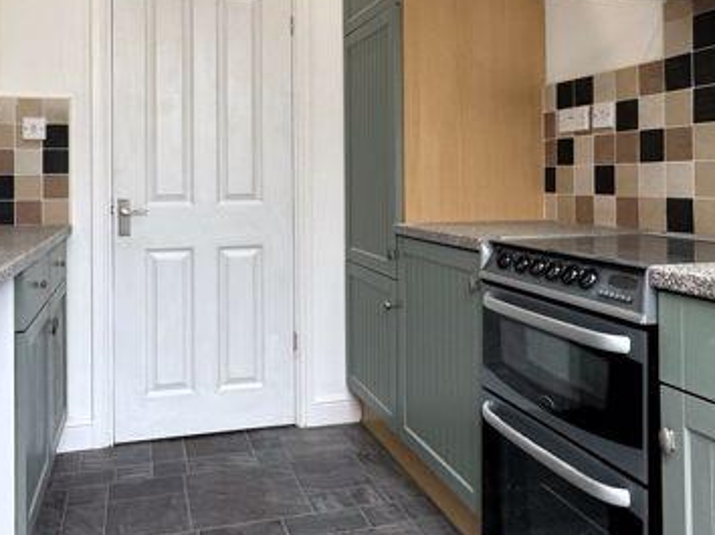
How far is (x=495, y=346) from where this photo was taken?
72.3 inches

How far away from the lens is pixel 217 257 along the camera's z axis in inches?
116

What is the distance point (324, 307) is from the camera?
310 cm

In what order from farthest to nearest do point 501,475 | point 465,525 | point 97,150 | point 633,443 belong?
point 97,150
point 465,525
point 501,475
point 633,443

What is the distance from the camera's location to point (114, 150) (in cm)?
274

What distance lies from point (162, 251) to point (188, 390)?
0.61m

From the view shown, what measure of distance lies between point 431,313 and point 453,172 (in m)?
0.56

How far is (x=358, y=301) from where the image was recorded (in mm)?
2946

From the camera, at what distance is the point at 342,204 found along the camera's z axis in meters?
3.03

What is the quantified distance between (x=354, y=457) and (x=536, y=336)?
4.51 ft

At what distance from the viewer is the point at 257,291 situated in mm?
3023

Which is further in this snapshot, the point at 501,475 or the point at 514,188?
the point at 514,188

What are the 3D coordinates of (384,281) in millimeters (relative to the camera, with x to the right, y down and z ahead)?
(94, 34, 2627)

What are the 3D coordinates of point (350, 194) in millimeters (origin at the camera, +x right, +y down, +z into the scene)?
(-39, -332, 2941)

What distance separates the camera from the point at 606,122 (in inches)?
89.4

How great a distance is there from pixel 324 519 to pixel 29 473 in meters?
0.94

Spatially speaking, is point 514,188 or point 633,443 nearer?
point 633,443

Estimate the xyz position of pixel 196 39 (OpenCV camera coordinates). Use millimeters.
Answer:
(-698, -993, 2780)

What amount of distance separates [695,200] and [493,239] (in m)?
0.62

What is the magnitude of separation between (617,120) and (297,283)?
4.86 ft

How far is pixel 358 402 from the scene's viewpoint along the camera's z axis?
3.20 metres

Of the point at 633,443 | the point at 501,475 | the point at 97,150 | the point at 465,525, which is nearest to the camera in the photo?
the point at 633,443

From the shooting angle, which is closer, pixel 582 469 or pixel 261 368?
pixel 582 469
